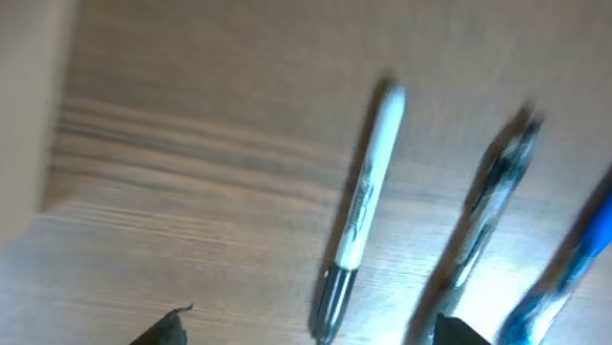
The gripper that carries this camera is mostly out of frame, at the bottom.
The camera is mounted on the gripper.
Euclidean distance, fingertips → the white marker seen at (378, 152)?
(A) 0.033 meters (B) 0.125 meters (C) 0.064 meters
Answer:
B
